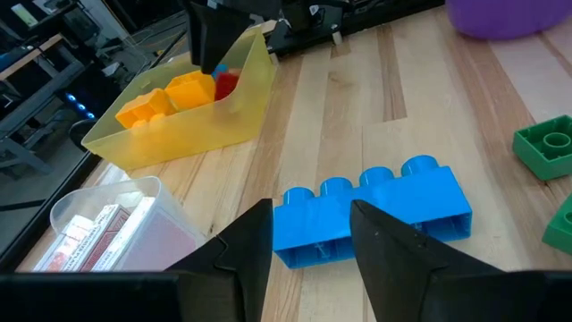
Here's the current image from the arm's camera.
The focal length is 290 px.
(1) How far in front of the tool tip does the rounded blue brick seen at <420, 164> sit along the approach axis, ignoring sideways offset?
(a) 9.5 cm
(b) 14.0 cm
Solution: a
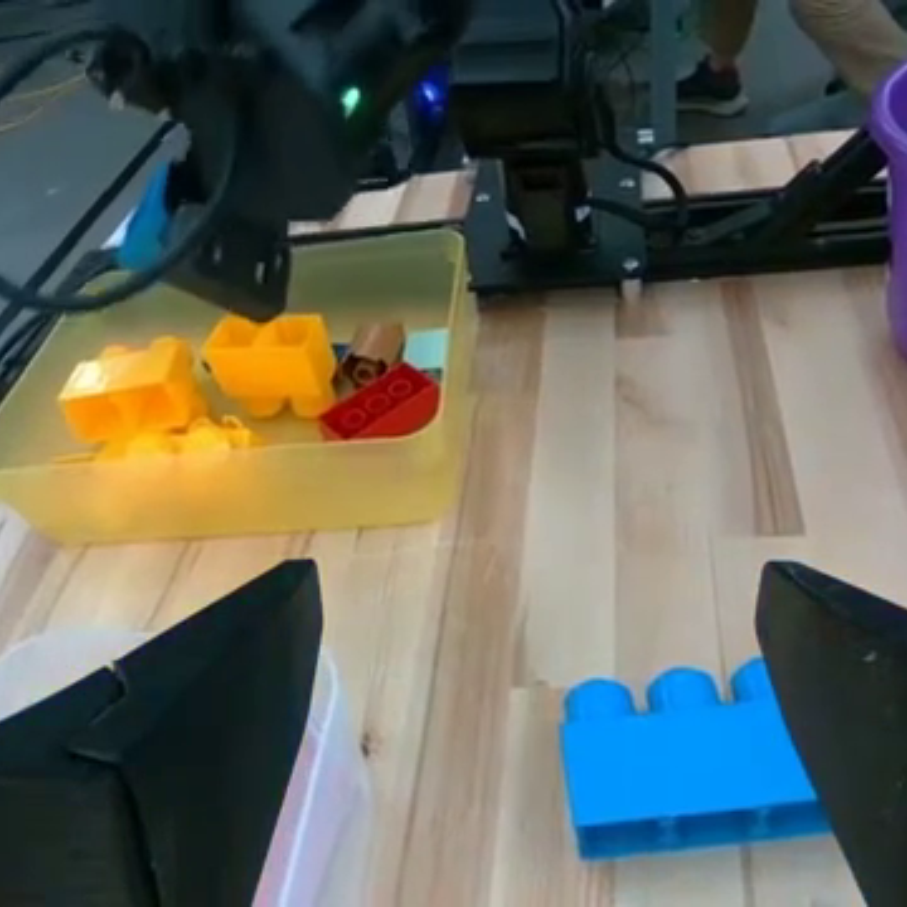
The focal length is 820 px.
(2) How far in front of the tool tip does the smooth rounded blue brick seen at <600, 701> sit along the approach axis, ignoring sideways offset?
(a) 6.2 cm
(b) 10.0 cm
(c) 16.0 cm
(d) 3.9 cm
Solution: c
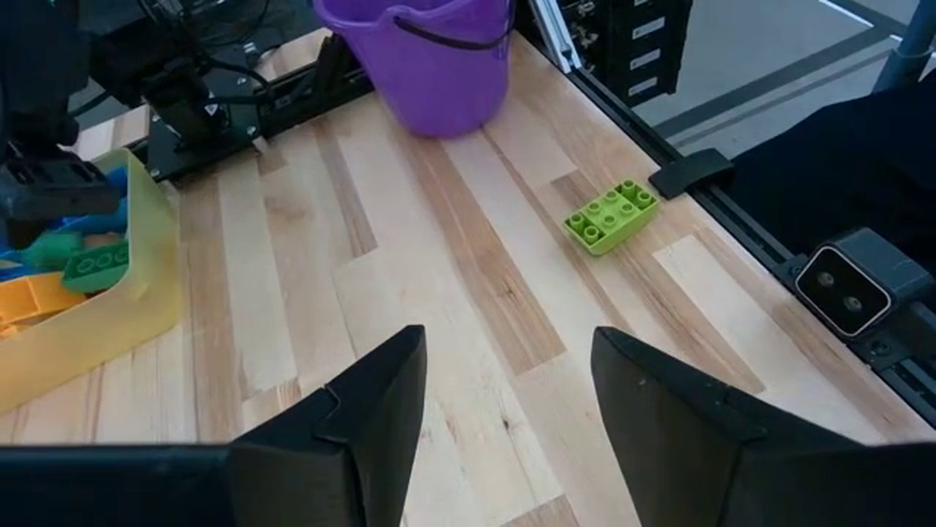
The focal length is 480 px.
(3) How far in front of the tool tip does the smaller square green brick seen at <606, 221> sit along the approach axis, ignoring sideways offset?
(a) 32.9 cm
(b) 23.1 cm
Solution: b
